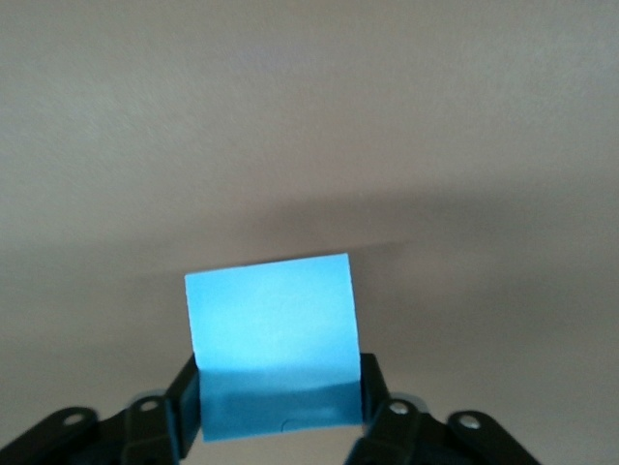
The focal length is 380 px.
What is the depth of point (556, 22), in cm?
17.8
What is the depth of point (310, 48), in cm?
17.8
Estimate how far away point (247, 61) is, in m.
0.179
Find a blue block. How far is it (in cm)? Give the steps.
Location: (274, 325)
Edge pixels: (266, 264), (285, 431)
Apparent size = √((285 - 266)² + (431 - 264)²) = 168 px
Real size ≈ 6.3 cm
Depth = focal length × real size / apparent size = 380 × 6.3 / 168 = 14.2 cm
